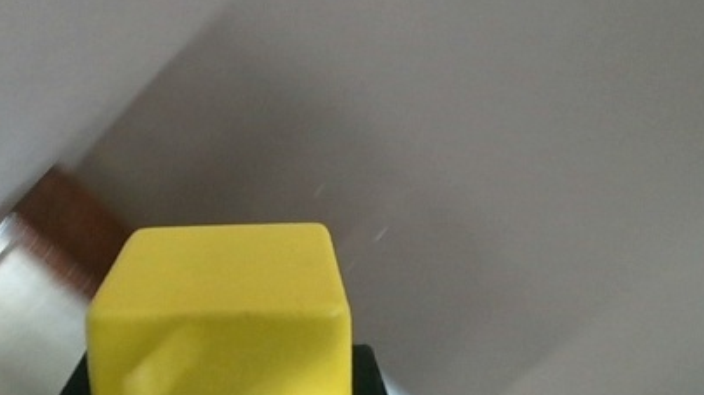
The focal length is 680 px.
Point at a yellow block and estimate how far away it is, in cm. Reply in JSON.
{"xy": [218, 324], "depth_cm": 12.2}
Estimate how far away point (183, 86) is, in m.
0.44
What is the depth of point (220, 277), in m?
0.14
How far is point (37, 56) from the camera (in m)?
0.43
